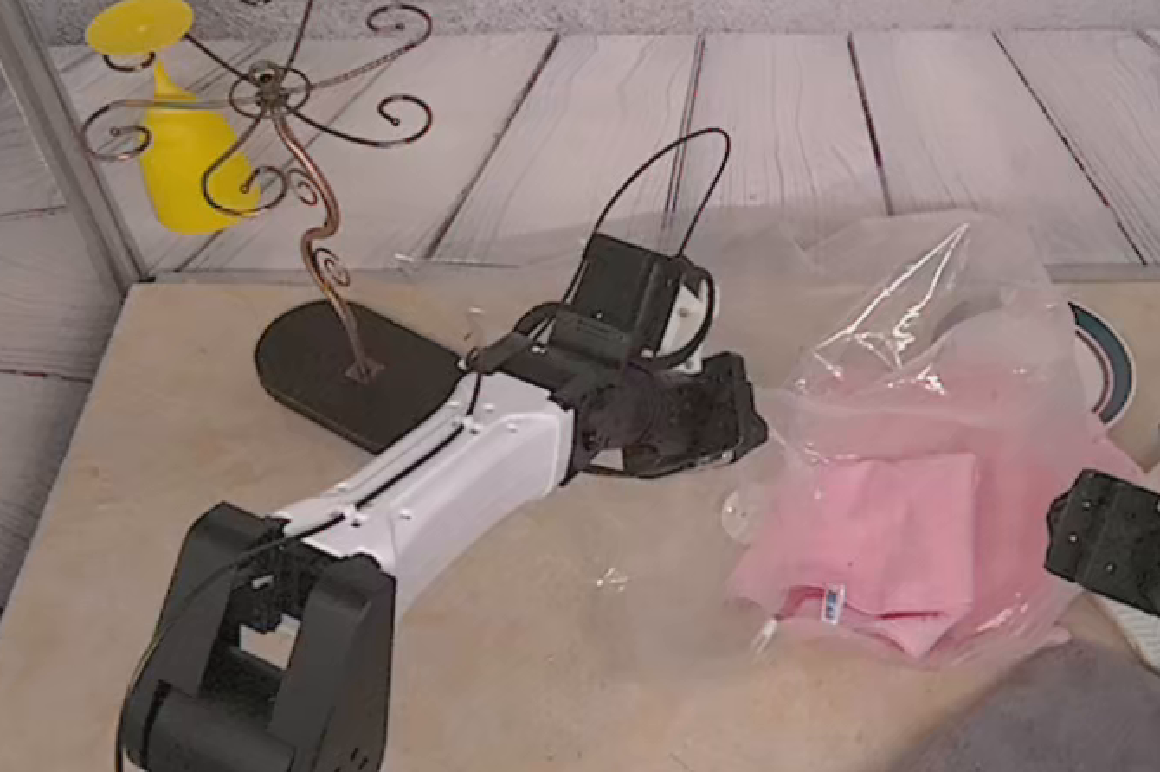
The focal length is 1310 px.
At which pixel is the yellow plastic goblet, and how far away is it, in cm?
(191, 153), 98.1 cm
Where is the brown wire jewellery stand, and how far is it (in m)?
(274, 89), 0.920 m
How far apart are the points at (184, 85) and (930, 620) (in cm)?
66.3
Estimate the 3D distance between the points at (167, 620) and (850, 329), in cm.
57.1
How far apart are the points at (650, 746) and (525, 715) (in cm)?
9.6
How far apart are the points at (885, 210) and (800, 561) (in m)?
0.378
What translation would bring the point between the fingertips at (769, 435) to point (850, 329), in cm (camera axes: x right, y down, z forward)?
6.4, -7.7, 3.9
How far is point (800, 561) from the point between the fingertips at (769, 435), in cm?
12.3
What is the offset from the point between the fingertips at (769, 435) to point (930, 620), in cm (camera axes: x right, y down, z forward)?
10.8, 12.6, -4.3
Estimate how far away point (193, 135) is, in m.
0.978
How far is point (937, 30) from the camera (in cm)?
108.3
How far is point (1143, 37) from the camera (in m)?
1.088
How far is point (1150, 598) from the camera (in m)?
0.728
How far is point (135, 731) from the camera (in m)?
0.547
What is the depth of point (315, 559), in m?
0.550
